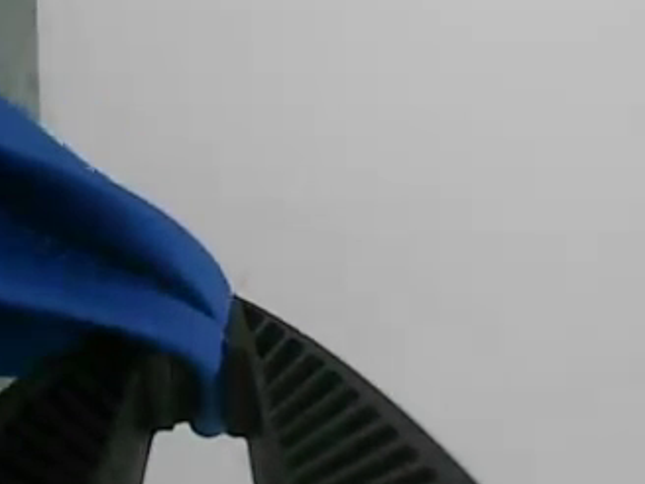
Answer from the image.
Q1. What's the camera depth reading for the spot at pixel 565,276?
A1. 464mm

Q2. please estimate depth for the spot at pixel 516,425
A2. 490mm

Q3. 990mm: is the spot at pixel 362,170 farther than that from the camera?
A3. No

